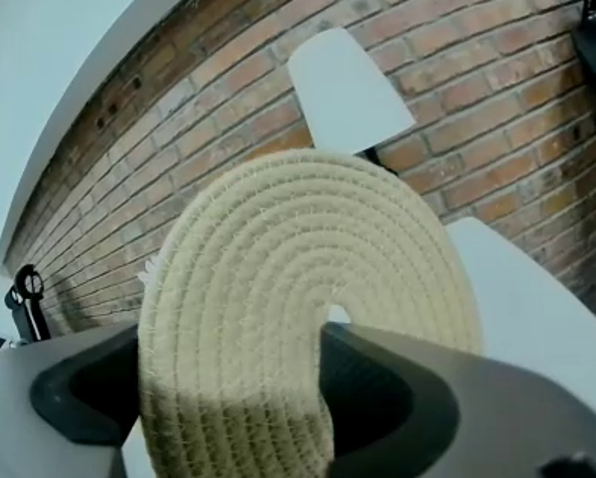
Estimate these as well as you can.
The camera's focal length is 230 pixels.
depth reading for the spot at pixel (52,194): 60.6 centimeters
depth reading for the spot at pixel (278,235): 9.7 centimeters
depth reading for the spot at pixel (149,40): 36.8 centimeters
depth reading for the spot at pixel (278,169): 9.5 centimeters
